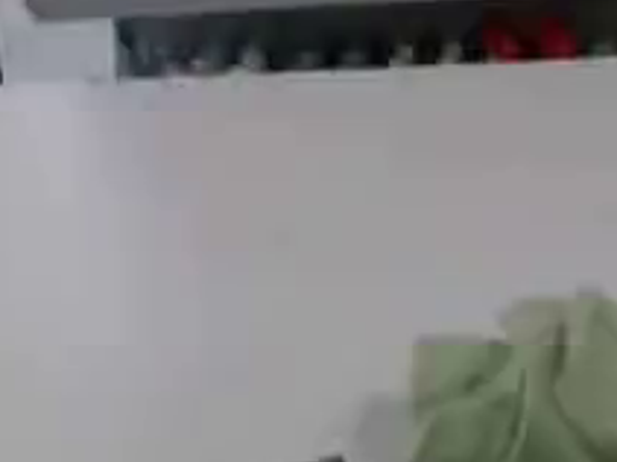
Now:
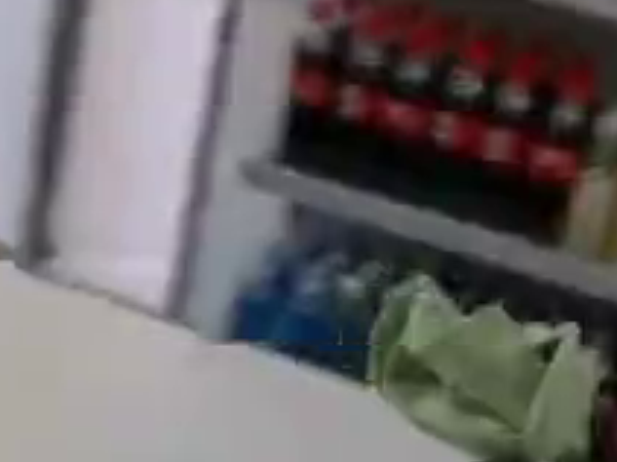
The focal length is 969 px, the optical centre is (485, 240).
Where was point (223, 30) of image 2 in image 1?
out of view
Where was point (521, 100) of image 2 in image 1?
out of view
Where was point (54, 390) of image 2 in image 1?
out of view
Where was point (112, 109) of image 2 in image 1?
out of view
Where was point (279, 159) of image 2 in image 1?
out of view
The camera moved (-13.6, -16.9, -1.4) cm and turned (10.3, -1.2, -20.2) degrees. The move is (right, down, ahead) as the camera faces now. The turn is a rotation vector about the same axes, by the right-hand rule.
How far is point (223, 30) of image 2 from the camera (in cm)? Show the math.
In image 1: out of view, so can't triangulate
Depth by eye ≈ 123.9 cm
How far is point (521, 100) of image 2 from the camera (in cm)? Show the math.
In image 1: out of view, so can't triangulate
Depth by eye ≈ 131.6 cm
